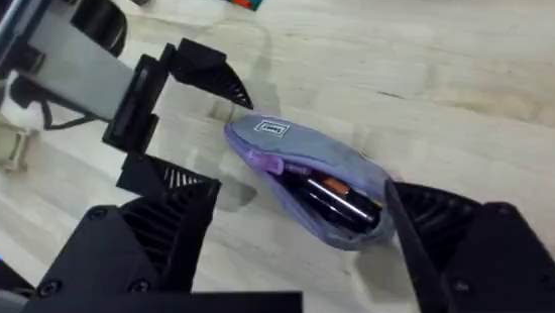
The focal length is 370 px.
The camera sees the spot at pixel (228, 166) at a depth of 0.516 m.
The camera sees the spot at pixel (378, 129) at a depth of 0.428 m.
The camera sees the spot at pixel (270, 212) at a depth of 0.470 m.
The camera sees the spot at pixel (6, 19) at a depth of 0.265 m.
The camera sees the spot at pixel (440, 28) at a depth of 0.421 m.
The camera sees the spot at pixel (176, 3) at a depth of 0.644 m.
